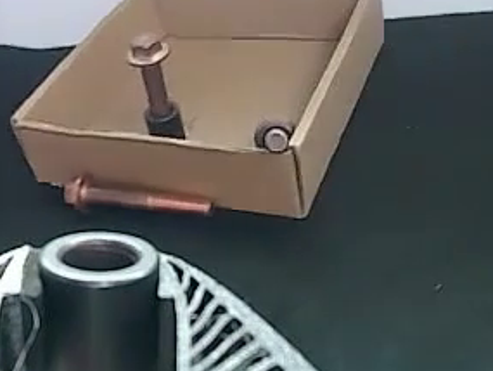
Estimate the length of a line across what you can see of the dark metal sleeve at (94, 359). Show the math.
True span: about 1.9 cm
Edge pixels: (42, 359), (156, 359)
Span in the image = 156 - 42 = 114 px
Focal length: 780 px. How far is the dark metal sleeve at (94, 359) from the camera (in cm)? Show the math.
Depth = focal length * true span / span in the image = 780 * 1.9 / 114 = 13.0 cm
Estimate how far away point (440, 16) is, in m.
0.469
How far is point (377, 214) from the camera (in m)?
0.345
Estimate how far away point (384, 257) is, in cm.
32.3
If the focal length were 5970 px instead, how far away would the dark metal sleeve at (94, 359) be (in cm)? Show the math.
Depth = focal length * true span / span in the image = 5970 * 1.9 / 114 = 99.5 cm
